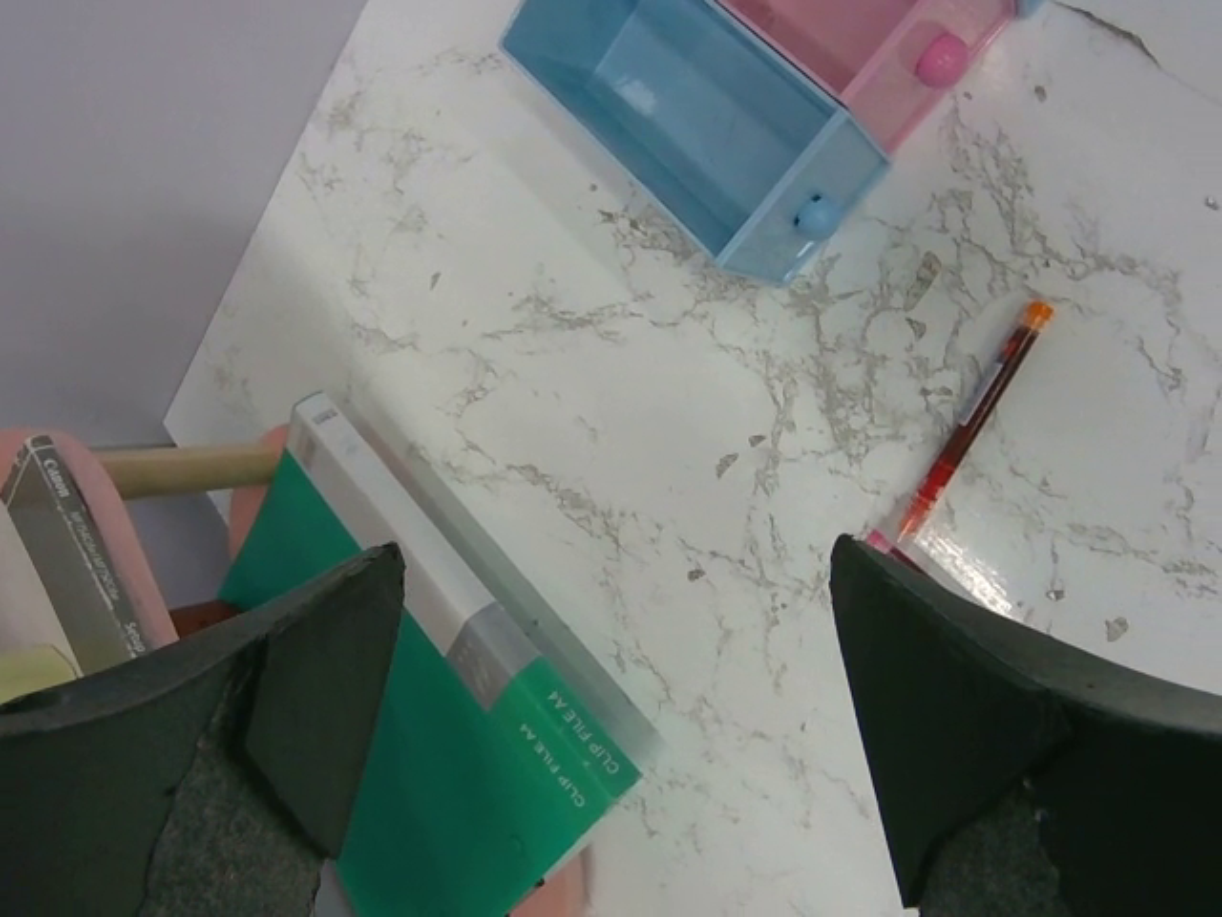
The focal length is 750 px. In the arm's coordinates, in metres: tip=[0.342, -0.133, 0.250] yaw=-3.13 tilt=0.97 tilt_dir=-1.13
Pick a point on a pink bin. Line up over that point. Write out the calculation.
Pink bin: at (884, 56)
Where the gripper would land: (884, 487)
Error right in the image ≈ 0.018 m
Error up in the image ≈ 0.161 m
Image right, in the arm's axes = (cos(yaw), sin(yaw)) = (cos(-3.13), sin(-3.13)) = (-1.000, -0.012)
Image up, in the arm's axes = (-sin(yaw), cos(yaw)) = (0.012, -1.000)
Move = error right × image right + error up × image up = 0.018 × (-1.000, -0.012) + 0.161 × (0.012, -1.000) = (-0.016, -0.161) m
Target = tip + move = (0.342, -0.133) + (-0.016, -0.161) = (0.326, -0.294) m
Distance to move = √((-0.016)² + (-0.161)²) = 0.162 m
Lined up before moving (within 0.02 m)? 0.162 ≥ 0.02, so no
